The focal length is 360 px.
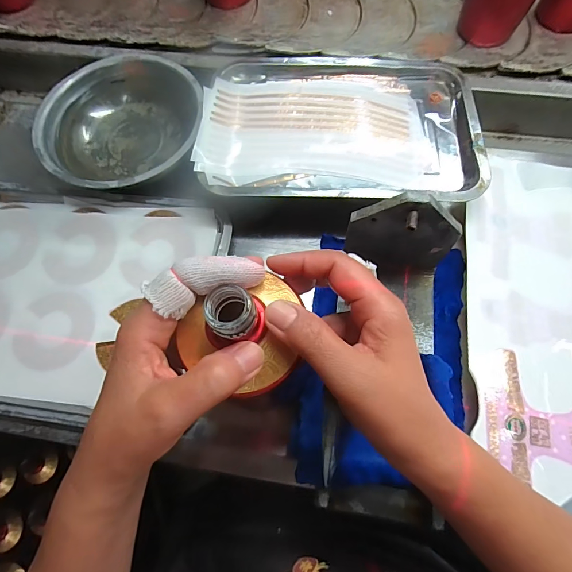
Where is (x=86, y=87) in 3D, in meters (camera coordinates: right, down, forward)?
(-0.260, -0.259, 0.471)

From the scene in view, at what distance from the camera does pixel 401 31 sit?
50.3 centimetres

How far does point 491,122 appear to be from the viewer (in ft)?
1.599

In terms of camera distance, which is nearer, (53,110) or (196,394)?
(196,394)

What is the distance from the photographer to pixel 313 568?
0.269m

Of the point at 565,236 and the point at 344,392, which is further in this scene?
the point at 565,236

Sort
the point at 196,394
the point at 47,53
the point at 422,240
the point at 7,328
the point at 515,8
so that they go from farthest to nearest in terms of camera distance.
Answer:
the point at 47,53 → the point at 515,8 → the point at 7,328 → the point at 422,240 → the point at 196,394

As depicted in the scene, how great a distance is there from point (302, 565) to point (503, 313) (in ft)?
0.949

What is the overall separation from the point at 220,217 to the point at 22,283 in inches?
9.36

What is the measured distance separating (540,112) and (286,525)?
578 mm

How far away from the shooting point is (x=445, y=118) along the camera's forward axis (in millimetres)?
417

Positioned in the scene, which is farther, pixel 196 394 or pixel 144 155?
pixel 144 155

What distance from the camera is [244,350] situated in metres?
0.188

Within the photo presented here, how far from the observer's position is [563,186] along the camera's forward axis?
1.367 ft

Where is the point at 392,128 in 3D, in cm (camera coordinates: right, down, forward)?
(12.2, -18.1, 41.4)

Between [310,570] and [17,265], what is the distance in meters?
0.433

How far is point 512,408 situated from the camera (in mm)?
324

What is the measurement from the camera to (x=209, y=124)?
40.0 cm

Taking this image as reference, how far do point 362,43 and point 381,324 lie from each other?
466 millimetres

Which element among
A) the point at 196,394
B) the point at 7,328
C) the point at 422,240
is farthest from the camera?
the point at 7,328

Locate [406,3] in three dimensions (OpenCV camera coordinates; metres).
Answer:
(0.175, -0.408, 0.521)

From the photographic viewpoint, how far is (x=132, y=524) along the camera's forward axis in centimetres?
23.1

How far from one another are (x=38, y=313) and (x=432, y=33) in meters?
0.620
